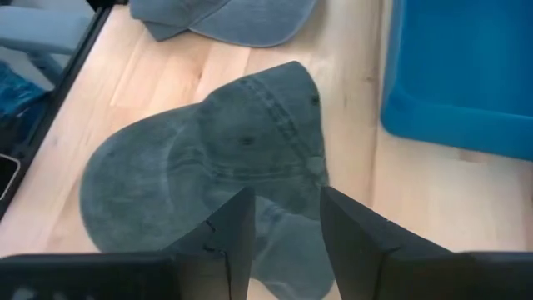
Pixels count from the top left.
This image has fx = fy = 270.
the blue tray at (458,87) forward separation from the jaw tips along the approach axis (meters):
0.165
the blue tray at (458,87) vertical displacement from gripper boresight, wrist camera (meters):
up 0.022
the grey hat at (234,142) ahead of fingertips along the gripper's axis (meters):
0.113
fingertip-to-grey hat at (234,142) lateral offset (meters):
left 0.037
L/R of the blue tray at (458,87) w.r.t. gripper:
right
